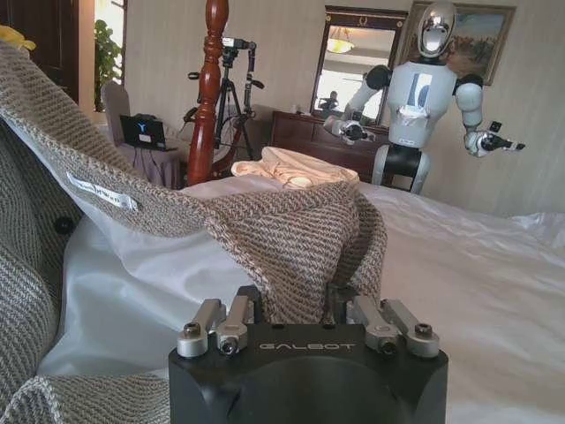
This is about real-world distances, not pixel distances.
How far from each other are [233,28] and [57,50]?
2281mm

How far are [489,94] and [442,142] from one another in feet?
1.74

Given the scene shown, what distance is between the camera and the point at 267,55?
3518 millimetres

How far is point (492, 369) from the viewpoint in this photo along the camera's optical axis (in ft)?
1.36

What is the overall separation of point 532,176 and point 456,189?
0.61 meters

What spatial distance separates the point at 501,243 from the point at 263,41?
3.23 m

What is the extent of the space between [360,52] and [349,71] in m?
0.19

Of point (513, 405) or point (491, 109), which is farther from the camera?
point (491, 109)

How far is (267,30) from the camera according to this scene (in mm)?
3475

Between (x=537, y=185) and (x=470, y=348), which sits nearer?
(x=470, y=348)

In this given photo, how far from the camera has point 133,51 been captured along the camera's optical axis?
4031 millimetres

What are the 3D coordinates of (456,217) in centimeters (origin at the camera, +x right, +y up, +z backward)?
(67.1, -1.3, -129.5)

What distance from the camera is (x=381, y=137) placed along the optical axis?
9.651 ft

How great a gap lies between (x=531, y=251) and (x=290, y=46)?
3089 millimetres

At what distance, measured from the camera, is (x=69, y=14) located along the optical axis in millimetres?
4175

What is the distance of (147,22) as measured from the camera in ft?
12.79

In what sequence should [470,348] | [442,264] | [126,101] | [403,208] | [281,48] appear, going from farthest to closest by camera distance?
[281,48], [126,101], [403,208], [442,264], [470,348]

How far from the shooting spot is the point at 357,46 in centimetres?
320.1

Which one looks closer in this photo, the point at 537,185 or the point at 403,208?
the point at 403,208

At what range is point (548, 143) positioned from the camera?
2.91 meters

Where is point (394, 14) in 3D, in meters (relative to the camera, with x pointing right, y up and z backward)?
(1.027, 1.773, -3.046)

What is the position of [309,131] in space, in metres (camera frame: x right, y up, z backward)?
(0.278, 0.745, -3.107)

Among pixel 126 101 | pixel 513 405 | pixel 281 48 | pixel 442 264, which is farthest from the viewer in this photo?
pixel 281 48
